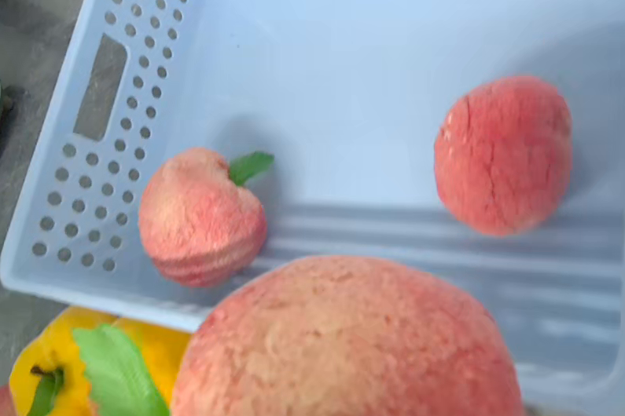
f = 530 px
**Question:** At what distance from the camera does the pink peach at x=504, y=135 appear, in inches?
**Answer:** 7.5 in

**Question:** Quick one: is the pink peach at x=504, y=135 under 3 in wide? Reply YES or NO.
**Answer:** YES

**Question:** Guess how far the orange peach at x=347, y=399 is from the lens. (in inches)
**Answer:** 3.0 in

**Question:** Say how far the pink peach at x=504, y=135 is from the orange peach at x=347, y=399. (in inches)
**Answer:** 5.3 in

